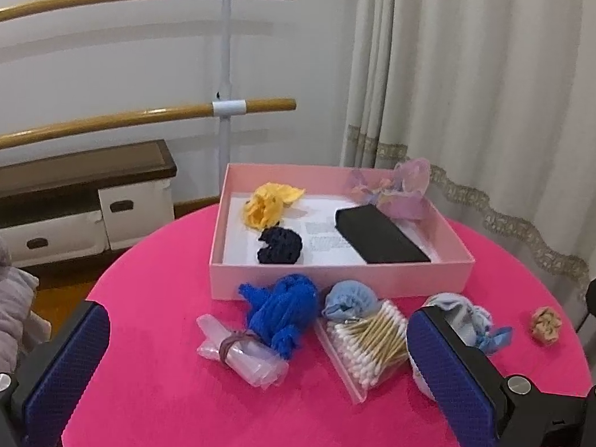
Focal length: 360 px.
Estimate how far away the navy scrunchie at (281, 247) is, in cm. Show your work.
True size ≈ 5.1 cm
Edge pixels: (263, 245), (302, 245)
Size in pixels = 302 - 263 = 39 px
Depth = focal length × true size / size in pixels = 360 × 5.1 / 39 = 47.1 cm
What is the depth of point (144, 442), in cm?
24.5
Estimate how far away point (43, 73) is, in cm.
130.2
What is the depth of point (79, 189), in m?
1.289
